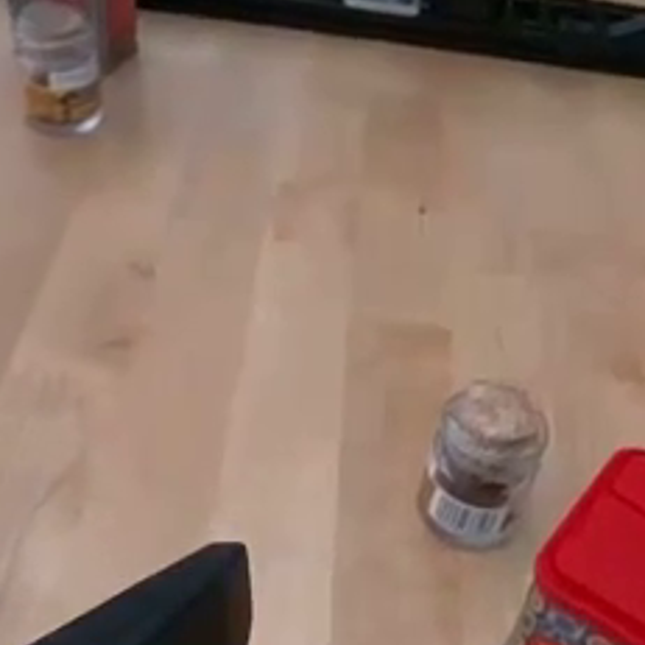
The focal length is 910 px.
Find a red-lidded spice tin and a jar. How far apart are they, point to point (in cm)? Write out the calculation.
Red-lidded spice tin: pixel (640, 554), depth ≈ 25.6 cm
Jar: pixel (492, 434), depth ≈ 31.2 cm
Difference across the image ≈ 5.0 cm
Depth difference = 31.2 - 25.6 = 5.6 cm
Total distance = sqrt(difference across the image^2 + depth difference^2) = sqrt(5.0^2 + 5.6^2) = 7.5 cm
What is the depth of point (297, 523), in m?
0.344
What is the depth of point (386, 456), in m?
0.372
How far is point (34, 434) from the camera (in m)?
0.354
